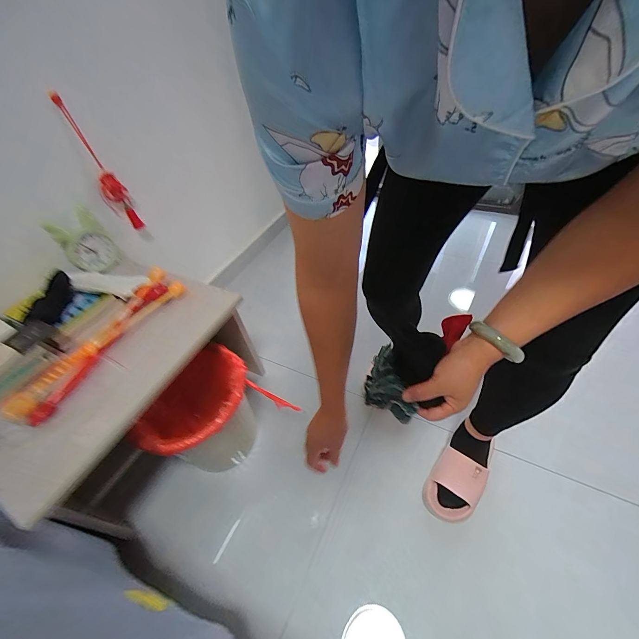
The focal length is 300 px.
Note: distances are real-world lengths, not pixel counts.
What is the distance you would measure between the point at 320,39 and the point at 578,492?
1189mm

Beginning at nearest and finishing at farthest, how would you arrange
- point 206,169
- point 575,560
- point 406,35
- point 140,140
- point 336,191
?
point 406,35 < point 336,191 < point 575,560 < point 140,140 < point 206,169

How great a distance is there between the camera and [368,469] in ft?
2.635

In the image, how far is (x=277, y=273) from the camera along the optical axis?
1711 mm

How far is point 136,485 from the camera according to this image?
754 mm

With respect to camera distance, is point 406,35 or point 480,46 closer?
point 480,46

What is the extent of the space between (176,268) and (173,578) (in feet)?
3.030

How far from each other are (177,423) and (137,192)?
2.280 ft

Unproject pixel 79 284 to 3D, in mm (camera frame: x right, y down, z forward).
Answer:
(-594, -86, 736)

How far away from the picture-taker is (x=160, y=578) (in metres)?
0.653

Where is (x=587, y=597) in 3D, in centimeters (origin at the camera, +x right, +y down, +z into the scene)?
(63.2, 65.5, 70.0)

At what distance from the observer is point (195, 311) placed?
0.761 m

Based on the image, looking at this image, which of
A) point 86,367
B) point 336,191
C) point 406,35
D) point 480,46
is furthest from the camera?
point 86,367

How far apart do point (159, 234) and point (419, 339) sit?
3.112 ft

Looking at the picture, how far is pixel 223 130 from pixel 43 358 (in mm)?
1234

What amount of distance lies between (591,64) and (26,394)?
31.88 inches

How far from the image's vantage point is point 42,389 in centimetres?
54.2

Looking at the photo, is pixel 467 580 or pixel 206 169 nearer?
pixel 467 580

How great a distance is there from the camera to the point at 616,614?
2.173ft

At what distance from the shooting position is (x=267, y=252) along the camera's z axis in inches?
63.19

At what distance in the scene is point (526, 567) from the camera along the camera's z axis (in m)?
0.785

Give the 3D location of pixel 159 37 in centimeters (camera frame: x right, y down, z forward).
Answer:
(-56.6, -99.9, 105.3)

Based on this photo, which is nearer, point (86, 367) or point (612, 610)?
point (86, 367)
